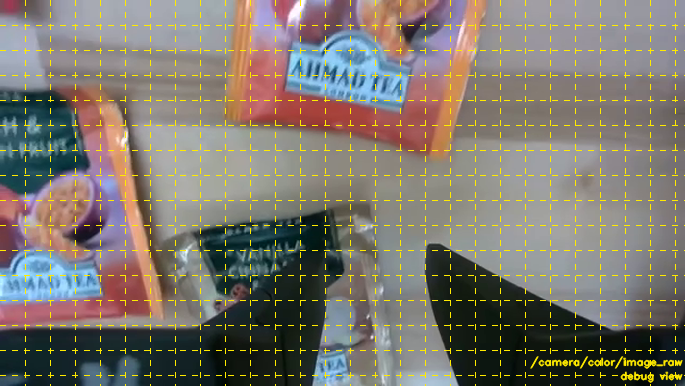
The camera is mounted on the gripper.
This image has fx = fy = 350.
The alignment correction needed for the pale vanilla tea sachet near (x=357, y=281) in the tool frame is 0.3 inches left and 0.5 inches down.
